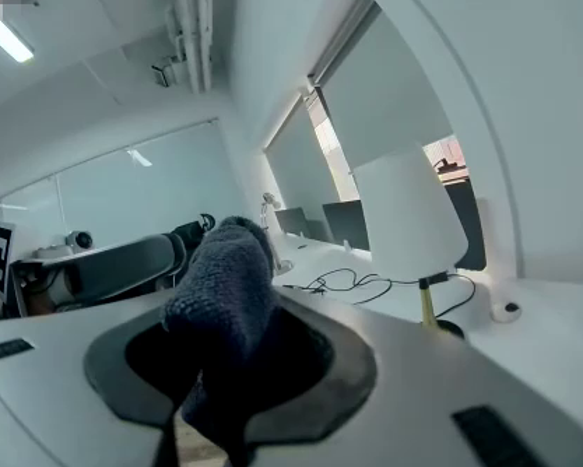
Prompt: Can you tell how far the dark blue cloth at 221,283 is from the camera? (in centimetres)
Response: Roughly 7.6 cm from the viewpoint.

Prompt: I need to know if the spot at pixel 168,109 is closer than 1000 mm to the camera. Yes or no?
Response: no

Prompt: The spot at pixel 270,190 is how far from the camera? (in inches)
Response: 111.0 in, roughly.

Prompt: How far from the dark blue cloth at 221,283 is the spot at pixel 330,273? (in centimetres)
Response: I get 98.2 cm.

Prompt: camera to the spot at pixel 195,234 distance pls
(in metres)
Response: That's 1.738 m.

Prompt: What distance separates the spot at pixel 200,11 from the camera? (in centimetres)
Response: Roughly 107.1 cm.

